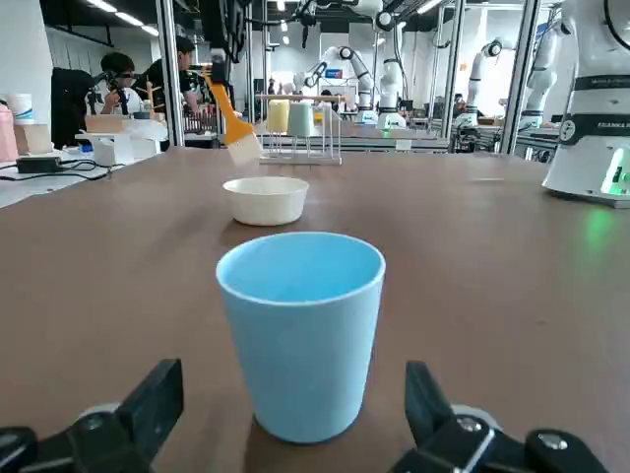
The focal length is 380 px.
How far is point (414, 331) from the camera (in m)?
0.278
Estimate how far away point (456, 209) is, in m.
0.612
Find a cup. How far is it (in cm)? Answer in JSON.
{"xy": [300, 330], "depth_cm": 15.5}
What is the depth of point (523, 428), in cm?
19.4
